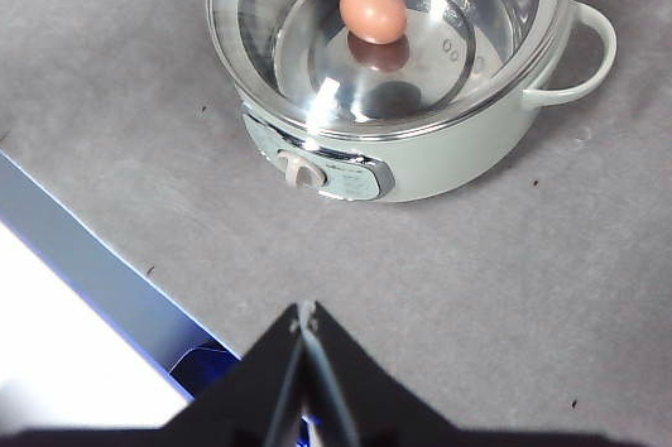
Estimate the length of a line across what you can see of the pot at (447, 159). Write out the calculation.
True size ≈ 25.2 cm
Edges: (217, 54), (615, 54)
Apparent size = 615 − 217 = 398 px
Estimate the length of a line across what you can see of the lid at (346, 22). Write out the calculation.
True size ≈ 23.0 cm
Edges: (210, 22), (561, 22)
Apparent size = 561 − 210 = 351 px
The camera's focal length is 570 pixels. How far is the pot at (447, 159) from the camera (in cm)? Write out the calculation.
Depth = focal length × true size / apparent size = 570 × 25.2 / 398 = 36.1 cm
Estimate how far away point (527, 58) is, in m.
0.344
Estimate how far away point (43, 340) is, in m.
0.483
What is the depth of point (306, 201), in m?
0.490
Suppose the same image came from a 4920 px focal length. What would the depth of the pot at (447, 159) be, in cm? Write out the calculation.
Depth = focal length × true size / apparent size = 4920 × 25.2 / 398 = 311.5 cm
